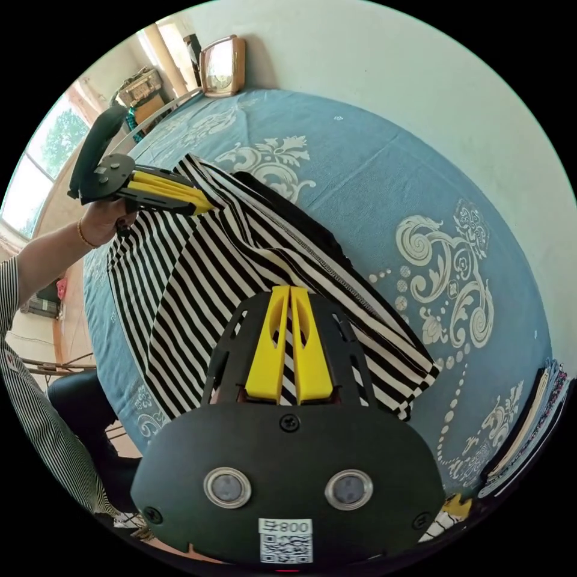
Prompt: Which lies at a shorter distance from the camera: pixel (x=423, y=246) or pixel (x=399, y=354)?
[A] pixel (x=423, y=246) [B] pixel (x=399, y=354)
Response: B

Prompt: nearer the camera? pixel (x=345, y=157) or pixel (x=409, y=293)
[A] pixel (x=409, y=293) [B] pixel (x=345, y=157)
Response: A

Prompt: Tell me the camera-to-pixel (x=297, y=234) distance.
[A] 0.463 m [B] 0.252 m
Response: B

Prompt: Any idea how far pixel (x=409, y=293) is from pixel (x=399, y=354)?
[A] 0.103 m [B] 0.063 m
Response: A

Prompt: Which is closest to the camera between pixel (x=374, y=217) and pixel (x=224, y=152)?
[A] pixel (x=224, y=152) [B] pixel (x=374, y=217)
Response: B

